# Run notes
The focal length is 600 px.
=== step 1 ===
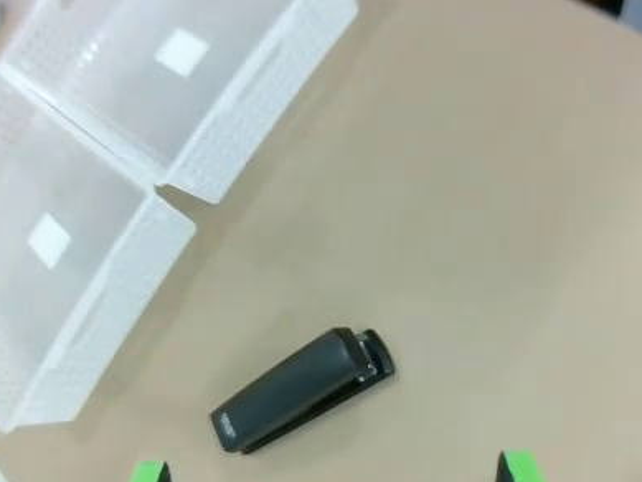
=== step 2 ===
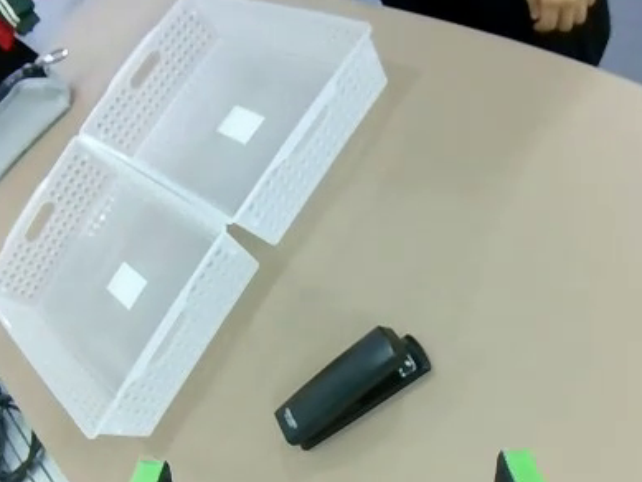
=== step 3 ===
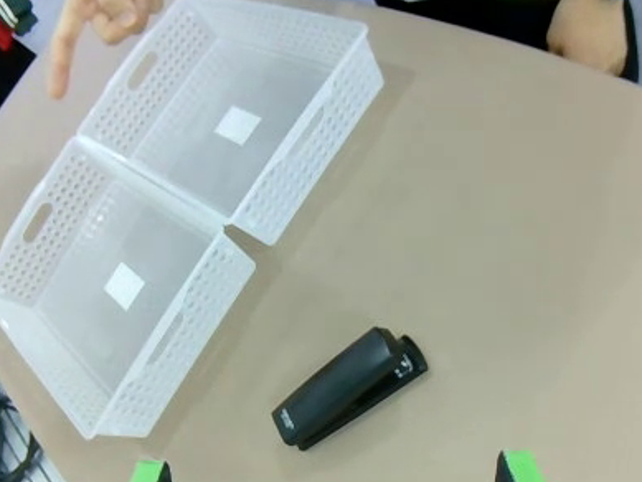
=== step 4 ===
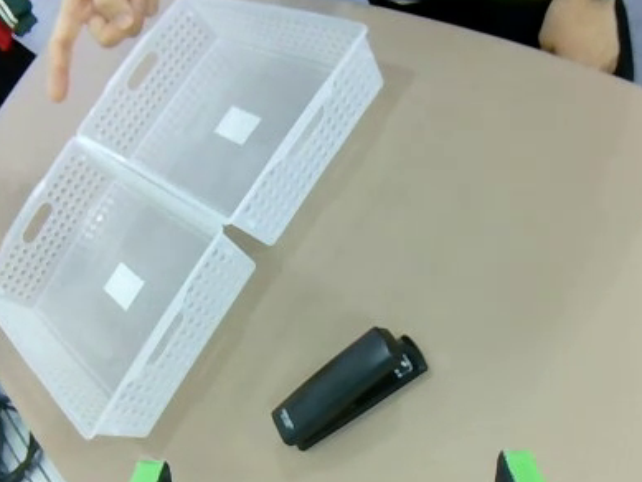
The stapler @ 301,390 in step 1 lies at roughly 13.6 inches from the camera.
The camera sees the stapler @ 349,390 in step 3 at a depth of 16.3 inches.
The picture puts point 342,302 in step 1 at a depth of 15.6 inches.
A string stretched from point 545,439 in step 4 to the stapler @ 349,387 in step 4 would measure 5.6 inches.
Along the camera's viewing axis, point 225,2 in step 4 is 24.6 inches out.
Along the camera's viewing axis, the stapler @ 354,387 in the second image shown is 16.2 inches out.
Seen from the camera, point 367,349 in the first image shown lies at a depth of 14.6 inches.
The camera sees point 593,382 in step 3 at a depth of 14.8 inches.
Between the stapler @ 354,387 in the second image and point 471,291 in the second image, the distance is 4.6 inches.
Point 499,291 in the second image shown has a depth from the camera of 17.1 inches.
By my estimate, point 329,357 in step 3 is 18.7 inches from the camera.
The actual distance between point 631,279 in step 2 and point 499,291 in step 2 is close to 3.9 inches.
